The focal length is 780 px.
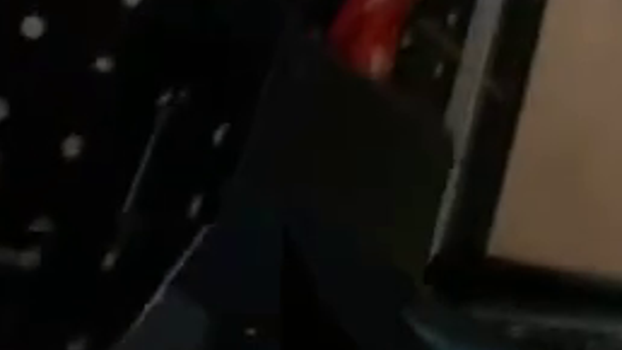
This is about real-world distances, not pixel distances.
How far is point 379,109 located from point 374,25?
156 mm

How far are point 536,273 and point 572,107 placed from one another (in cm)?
14.2

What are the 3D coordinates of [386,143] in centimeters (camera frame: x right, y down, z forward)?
(2.0, -0.9, 21.4)

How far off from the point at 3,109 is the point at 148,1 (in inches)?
2.89

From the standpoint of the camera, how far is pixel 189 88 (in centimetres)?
31.2

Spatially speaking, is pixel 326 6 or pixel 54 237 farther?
pixel 326 6

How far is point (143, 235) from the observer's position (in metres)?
0.300

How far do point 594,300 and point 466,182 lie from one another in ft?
0.409

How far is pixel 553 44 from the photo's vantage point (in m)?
0.467

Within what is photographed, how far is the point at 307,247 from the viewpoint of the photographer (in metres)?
0.092

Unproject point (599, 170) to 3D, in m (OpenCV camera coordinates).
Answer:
(0.146, -0.004, 0.425)

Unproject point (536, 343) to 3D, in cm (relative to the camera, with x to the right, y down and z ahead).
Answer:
(9.1, 6.8, 34.3)

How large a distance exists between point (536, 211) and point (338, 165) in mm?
263

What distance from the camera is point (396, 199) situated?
8.70 inches

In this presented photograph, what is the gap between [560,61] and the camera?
1.509 feet

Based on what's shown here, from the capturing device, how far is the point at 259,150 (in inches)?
7.13

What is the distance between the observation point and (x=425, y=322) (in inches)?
2.82

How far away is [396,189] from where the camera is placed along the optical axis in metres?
0.220

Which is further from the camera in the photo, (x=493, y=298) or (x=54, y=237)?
(x=493, y=298)

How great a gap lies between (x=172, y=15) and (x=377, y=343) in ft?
0.837
